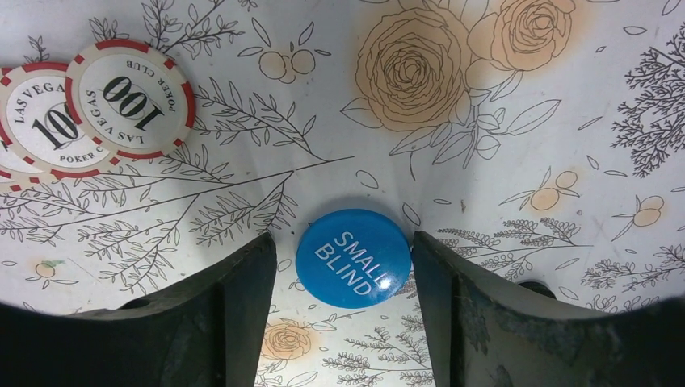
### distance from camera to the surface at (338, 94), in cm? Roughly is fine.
about 12 cm

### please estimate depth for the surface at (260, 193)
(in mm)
about 141 mm

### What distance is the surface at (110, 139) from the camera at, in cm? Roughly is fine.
about 12 cm

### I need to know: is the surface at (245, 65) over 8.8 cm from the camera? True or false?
true

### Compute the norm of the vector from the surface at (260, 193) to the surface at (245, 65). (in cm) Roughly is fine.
about 5 cm

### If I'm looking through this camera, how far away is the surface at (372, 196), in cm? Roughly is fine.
about 14 cm

